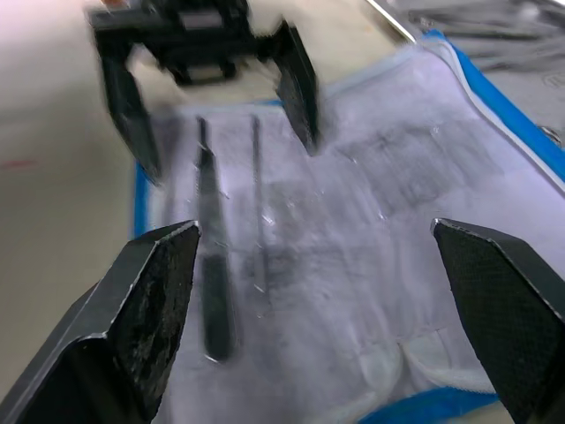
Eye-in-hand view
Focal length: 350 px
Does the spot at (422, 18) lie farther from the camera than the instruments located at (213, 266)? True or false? True.
